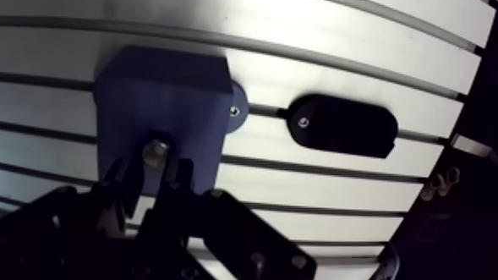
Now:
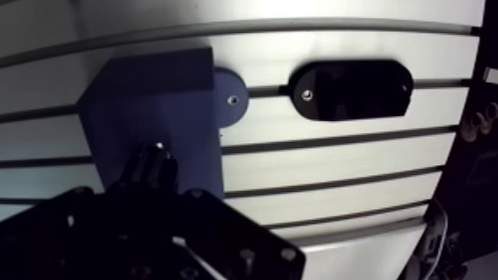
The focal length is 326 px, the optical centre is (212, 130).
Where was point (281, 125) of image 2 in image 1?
[271, 145]
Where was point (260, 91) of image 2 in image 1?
[259, 109]
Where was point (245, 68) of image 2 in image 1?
[251, 85]
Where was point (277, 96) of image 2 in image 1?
[274, 117]
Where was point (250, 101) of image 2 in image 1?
[248, 116]
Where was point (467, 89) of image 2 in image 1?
[442, 147]
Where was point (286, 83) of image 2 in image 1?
[286, 107]
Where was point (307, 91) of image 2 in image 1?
[304, 119]
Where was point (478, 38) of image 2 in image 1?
[462, 104]
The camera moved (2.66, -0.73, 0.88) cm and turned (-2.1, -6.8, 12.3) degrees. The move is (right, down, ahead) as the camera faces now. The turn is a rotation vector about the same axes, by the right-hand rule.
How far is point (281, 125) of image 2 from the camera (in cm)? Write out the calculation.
Match in image 1: (271, 145)
Lens distortion: small
Without the rotation = (271, 145) rotated by (2.1, 6.8, -12.3) degrees = (312, 116)
Disparity in x = 312 - 281 = 31 px
Pixels from centre = 312 - 212 = 100 px
Depth = (focal length * move right - pixels from centre * move ahead) / disparity = (326 * 2.66 - 100 * 0.88) / 31 = (867.16 - 88) / 31 = 779.16 / 31 = 25.1 cm
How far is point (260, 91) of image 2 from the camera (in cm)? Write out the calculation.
Match in image 1: (259, 109)
Lens distortion: small
Without the rotation = (259, 109) rotated by (2.1, 6.8, -12.3) degrees = (292, 82)
Disparity in x = 292 - 260 = 32 px
Pixels from centre = 292 - 212 = 80 px
Depth = (focal length * move right - pixels from centre * move ahead) / disparity = (326 * 2.66 - 80 * 0.88) / 32 = (867.16 - 70.4) / 32 = 796.76 / 32 = 24.9 cm
